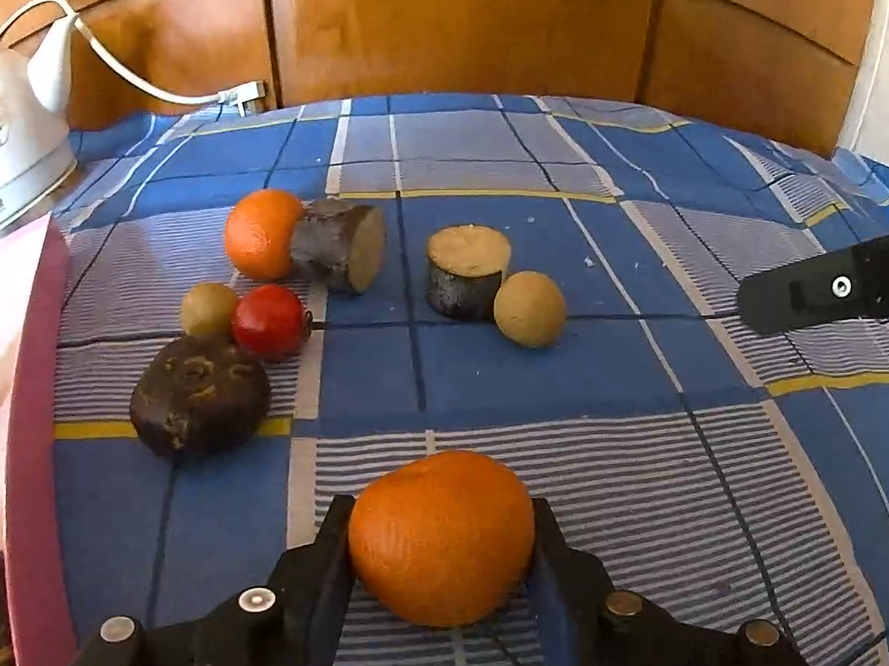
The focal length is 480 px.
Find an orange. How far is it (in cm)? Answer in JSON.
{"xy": [439, 533], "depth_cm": 8.9}
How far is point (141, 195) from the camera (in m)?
0.246
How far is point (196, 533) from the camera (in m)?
0.114
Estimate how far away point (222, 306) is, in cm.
15.1
